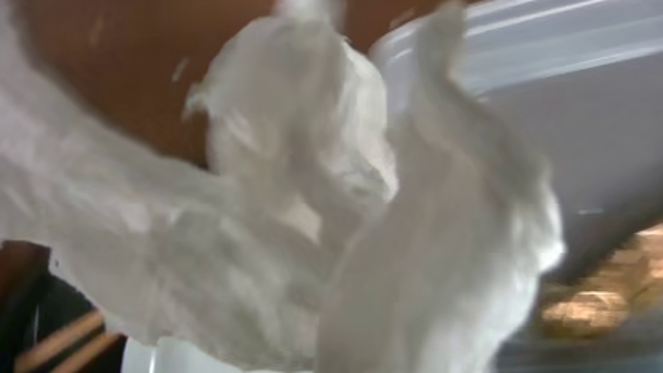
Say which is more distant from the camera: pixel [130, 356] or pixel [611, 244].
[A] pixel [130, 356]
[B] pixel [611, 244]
[A]
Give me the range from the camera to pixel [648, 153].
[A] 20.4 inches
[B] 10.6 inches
[B]
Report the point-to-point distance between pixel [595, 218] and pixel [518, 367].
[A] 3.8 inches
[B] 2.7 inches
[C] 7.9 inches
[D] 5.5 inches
[A]
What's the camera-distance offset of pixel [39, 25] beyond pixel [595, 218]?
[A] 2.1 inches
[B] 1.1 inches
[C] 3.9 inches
[C]
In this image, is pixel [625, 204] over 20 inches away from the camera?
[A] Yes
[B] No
[B]
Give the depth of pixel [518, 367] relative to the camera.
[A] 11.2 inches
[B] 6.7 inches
[A]
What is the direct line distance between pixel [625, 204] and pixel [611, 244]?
0.9 inches
